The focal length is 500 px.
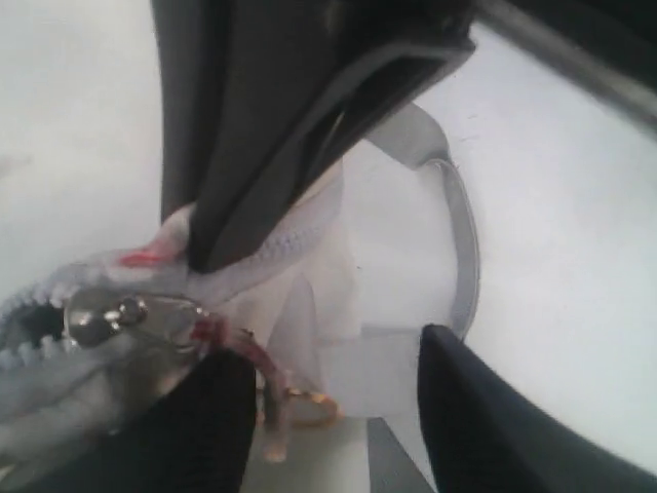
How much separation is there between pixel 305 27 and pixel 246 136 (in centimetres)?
2.5

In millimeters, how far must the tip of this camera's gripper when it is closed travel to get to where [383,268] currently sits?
175

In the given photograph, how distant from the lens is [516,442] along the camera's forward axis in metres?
0.07

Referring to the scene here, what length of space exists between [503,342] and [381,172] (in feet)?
0.42

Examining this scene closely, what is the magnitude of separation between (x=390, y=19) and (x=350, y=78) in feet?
0.04

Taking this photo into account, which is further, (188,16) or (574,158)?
(574,158)

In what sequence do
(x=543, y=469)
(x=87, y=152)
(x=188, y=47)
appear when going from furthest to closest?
(x=87, y=152) > (x=188, y=47) > (x=543, y=469)

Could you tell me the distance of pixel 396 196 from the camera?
321mm

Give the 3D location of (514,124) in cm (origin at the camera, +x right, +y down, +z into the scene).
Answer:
(13.4, -7.1, 36.4)

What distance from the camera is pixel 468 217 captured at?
0.32m

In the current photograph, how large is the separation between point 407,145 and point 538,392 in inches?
6.64

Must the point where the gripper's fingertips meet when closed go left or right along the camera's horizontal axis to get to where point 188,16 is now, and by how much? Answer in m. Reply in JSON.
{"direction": "left", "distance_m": 0.025}

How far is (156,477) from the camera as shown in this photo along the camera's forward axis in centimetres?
6.2

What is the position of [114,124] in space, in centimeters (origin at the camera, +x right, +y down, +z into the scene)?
(-11.2, -5.2, 26.7)

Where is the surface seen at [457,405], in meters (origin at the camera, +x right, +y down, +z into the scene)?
(0.023, 0.033, 0.091)

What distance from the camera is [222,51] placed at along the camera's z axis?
0.284ft

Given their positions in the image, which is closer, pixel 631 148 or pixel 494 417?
pixel 494 417

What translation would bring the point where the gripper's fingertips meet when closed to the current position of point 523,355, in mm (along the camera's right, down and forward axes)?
(106, 41, 161)

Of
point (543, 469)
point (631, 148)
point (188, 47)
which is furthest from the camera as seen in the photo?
point (631, 148)

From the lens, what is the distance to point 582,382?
275 mm

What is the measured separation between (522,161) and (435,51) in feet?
0.91

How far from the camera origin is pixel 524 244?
314 mm

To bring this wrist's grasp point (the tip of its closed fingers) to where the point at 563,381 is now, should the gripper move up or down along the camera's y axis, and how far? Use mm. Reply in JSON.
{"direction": "down", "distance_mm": 53}

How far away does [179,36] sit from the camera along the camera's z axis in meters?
0.09

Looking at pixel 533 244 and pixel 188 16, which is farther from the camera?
pixel 533 244

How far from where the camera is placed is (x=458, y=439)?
0.298 feet

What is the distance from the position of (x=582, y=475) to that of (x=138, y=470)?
0.06 metres
